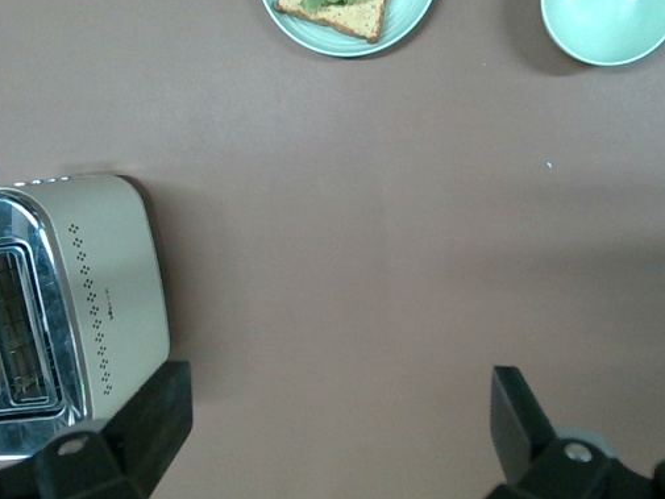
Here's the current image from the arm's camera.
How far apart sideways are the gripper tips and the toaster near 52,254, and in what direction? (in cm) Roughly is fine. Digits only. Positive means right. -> -27
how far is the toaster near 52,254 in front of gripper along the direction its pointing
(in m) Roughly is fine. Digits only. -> 0.28
